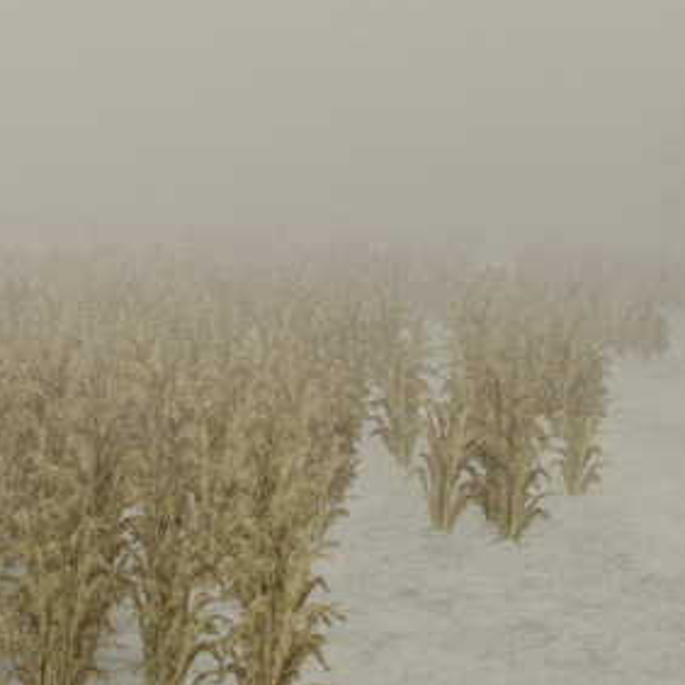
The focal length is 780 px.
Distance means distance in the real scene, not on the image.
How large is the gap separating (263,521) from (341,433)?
165 inches

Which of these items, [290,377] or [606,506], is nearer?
[606,506]

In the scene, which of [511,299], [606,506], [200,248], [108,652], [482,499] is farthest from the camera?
[200,248]

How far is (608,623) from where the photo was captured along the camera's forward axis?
7871 millimetres

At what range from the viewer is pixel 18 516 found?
629cm

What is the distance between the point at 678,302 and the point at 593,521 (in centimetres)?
2297

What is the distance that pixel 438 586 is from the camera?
27.8 feet

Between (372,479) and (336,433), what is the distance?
1.59m

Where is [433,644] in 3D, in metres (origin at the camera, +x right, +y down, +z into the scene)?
(0.87, 2.60, 7.44)

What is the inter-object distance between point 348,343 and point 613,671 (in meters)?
7.99

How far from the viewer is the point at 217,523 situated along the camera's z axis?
802cm

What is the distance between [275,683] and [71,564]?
1653mm

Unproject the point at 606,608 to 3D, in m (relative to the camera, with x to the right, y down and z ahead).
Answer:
(2.69, 2.59, 8.13)

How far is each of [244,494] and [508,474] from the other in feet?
11.1

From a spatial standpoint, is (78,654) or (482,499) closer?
(78,654)

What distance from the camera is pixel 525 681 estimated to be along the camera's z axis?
6.95 metres

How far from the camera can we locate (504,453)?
901cm

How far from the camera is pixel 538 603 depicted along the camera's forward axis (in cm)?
819

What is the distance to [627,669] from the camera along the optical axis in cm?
715

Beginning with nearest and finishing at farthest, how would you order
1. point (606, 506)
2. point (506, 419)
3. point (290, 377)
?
point (506, 419), point (606, 506), point (290, 377)

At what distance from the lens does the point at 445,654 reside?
7.30 m

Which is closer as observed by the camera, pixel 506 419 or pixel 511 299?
pixel 506 419
